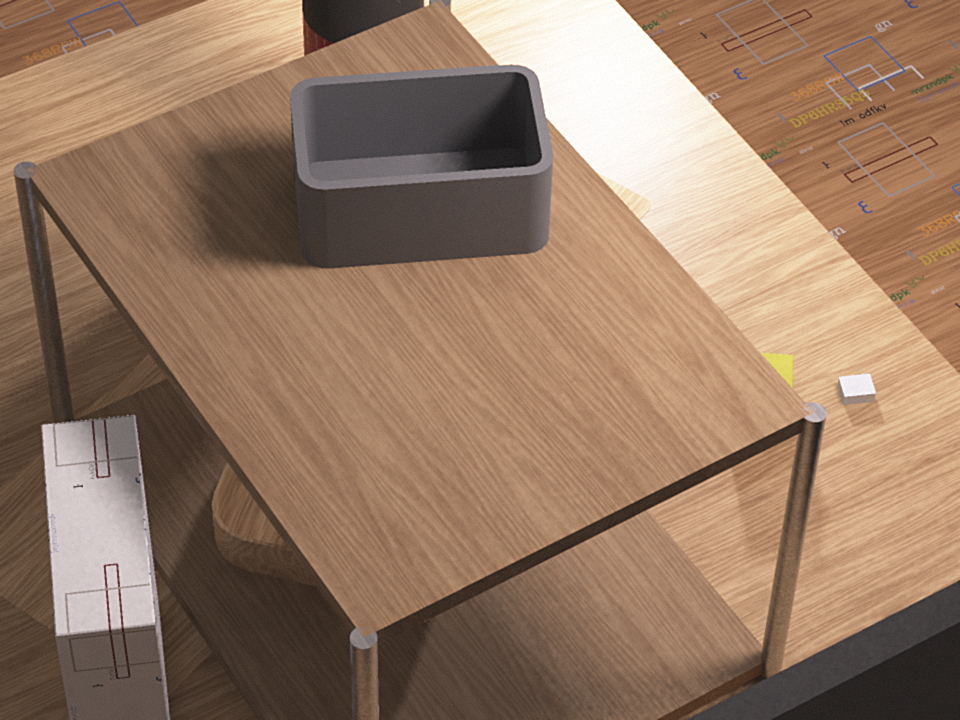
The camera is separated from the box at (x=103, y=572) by 158 cm.
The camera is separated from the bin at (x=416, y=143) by 171 cm.
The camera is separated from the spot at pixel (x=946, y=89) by 312 cm.
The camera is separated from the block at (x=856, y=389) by 194 cm.
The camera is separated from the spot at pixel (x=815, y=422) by 159 cm.
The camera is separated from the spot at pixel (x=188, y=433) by 190 cm.
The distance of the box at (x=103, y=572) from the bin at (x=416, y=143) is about 34 cm.
